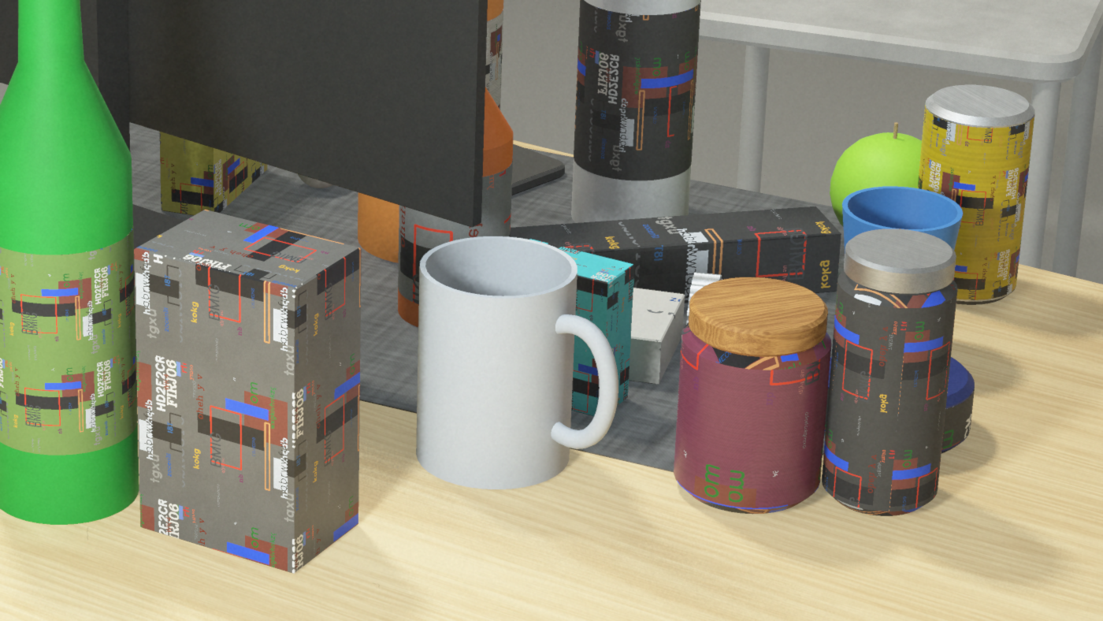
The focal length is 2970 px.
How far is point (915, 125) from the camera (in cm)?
408.1
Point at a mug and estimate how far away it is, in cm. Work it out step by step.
Location: (503, 363)
Edge pixels: (515, 488), (520, 238)
Size in pixels = sqrt((520 - 515)^2 + (488 - 238)^2) = 250 px
Actual size ≈ 13.6 cm
Distance = focal length * actual size / size in pixels = 2970 * 13.6 / 250 = 161.6 cm
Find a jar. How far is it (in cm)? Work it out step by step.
Location: (889, 371)
Edge pixels: (878, 515), (902, 229)
Size in pixels = sqrt((902 - 878)^2 + (515 - 229)^2) = 287 px
Actual size ≈ 15.0 cm
Distance = focal length * actual size / size in pixels = 2970 * 15.0 / 287 = 155.2 cm
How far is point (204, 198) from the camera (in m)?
1.896
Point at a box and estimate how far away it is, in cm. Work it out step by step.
Location: (248, 388)
Edge pixels: (244, 558), (248, 221)
Size in pixels = sqrt((248 - 244)^2 + (558 - 221)^2) = 337 px
Actual size ≈ 16.9 cm
Distance = focal length * actual size / size in pixels = 2970 * 16.9 / 337 = 148.9 cm
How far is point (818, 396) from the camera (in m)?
1.541
